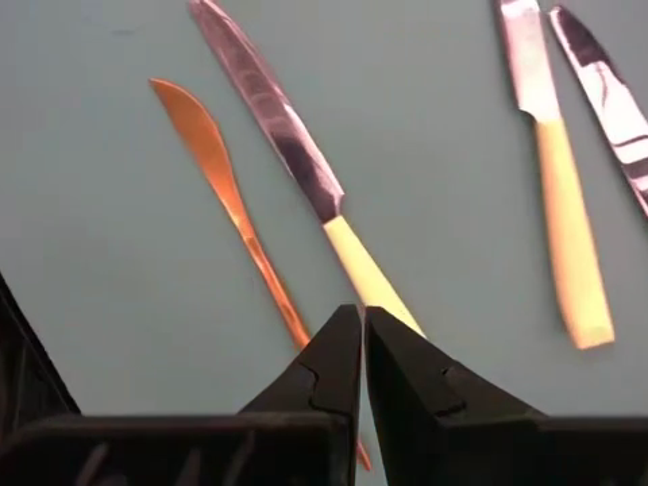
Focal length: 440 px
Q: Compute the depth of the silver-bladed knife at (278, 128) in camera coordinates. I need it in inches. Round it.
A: Close to 8 inches.
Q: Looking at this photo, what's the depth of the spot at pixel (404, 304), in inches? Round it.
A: About 9 inches.
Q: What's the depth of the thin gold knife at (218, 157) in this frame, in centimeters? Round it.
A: It's about 20 centimeters away.
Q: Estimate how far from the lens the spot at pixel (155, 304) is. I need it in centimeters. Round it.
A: The camera is 22 centimeters from the spot at pixel (155, 304).
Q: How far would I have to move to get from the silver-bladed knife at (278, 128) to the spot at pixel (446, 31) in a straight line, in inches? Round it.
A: Best guess: 3 inches.
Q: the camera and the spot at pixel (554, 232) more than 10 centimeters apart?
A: yes
